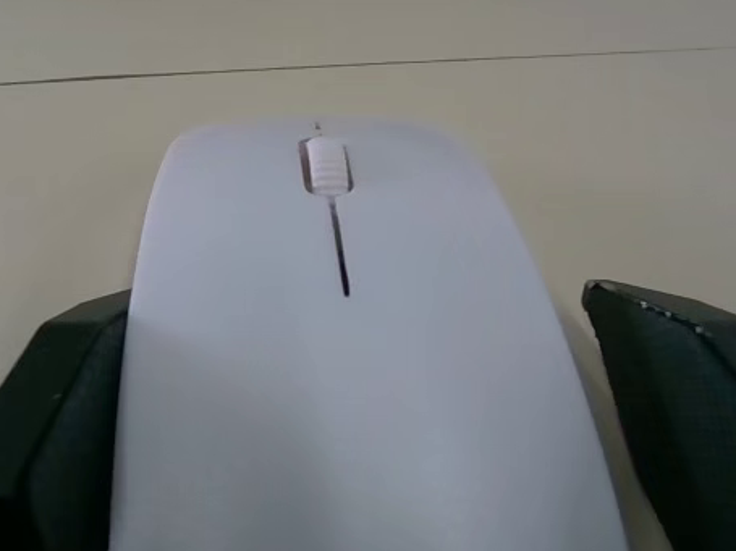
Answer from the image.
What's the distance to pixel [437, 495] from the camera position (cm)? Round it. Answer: ~7 cm
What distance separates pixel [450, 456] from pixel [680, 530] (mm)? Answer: ~31 mm
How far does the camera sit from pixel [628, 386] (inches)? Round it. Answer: ~4 in
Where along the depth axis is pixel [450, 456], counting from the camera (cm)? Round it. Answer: ~7 cm
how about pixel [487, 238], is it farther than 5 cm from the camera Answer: Yes
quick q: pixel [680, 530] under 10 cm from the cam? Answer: Yes
